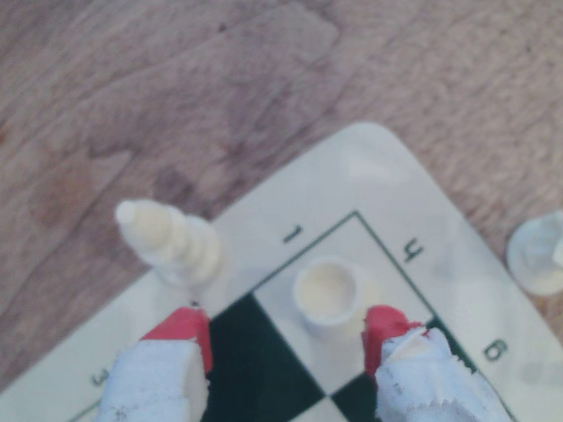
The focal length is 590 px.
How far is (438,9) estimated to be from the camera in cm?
18.0

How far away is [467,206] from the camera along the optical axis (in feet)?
0.532

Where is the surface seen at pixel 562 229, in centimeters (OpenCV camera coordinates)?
(6.5, 0.4, 12.2)

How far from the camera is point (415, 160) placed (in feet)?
0.548

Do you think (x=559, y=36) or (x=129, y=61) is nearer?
(x=559, y=36)

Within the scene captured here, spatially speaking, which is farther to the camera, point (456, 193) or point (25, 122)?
point (25, 122)

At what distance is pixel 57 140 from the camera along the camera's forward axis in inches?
7.69

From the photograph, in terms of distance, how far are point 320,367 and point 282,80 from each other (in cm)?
8.9

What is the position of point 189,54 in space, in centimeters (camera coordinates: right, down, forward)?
(-3.2, -5.4, 19.3)

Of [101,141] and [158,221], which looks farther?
[101,141]

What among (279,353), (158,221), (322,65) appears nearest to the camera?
(158,221)

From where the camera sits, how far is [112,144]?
0.190 meters

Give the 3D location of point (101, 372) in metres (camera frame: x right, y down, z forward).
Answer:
(-0.057, 0.051, 0.169)

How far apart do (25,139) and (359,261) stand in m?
0.130

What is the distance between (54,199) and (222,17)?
86mm

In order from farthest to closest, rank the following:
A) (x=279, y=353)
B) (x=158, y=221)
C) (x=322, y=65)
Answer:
(x=322, y=65)
(x=279, y=353)
(x=158, y=221)

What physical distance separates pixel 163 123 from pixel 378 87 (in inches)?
2.76

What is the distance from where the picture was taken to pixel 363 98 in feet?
0.579

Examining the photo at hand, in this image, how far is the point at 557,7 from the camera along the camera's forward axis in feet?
0.565

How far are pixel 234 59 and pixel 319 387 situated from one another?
4.24 inches

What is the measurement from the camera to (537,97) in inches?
6.54

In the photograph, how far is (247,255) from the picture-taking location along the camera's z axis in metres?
0.170
